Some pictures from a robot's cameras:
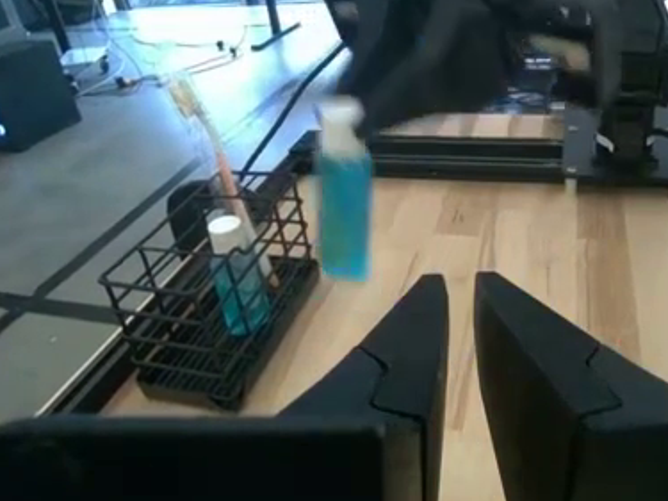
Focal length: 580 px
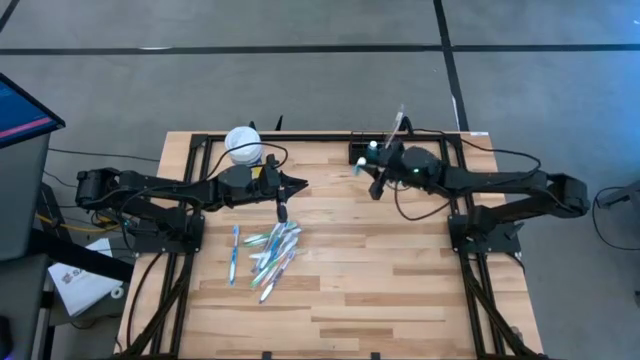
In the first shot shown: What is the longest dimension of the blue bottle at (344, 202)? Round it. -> around 9 cm
